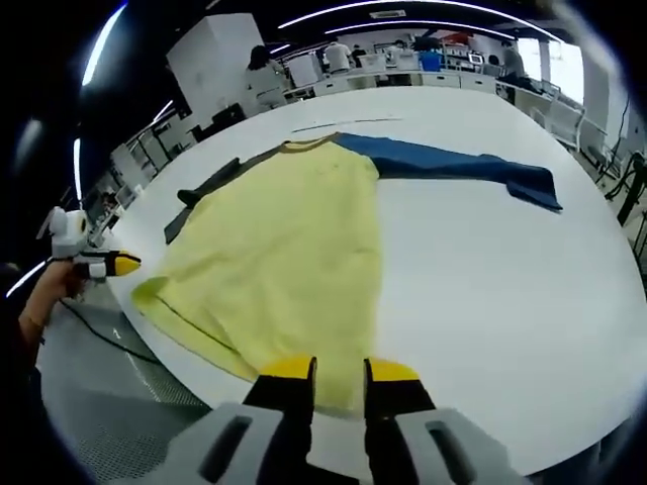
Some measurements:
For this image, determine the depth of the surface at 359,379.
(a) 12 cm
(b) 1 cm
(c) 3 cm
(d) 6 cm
a
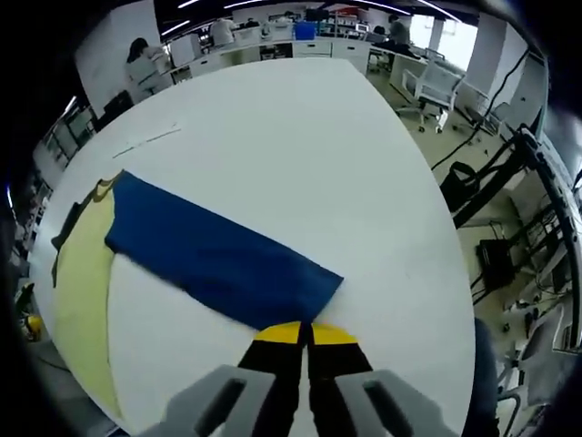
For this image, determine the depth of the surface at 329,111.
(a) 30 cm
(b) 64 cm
a
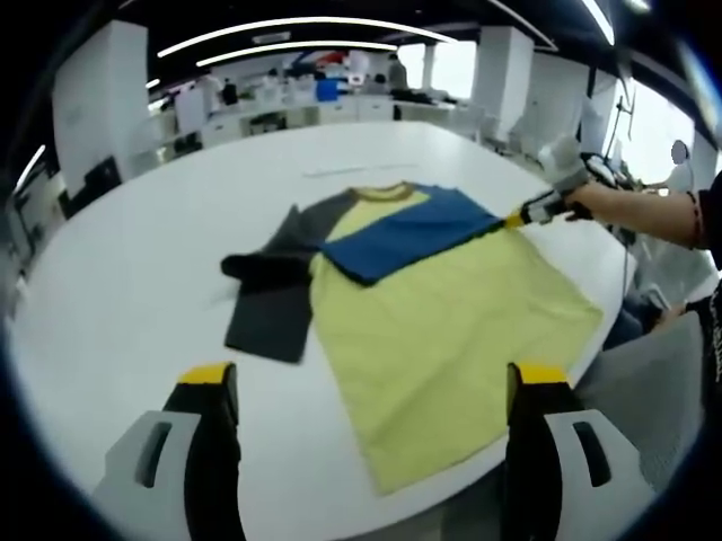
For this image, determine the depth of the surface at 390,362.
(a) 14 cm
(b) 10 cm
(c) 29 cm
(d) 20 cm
d
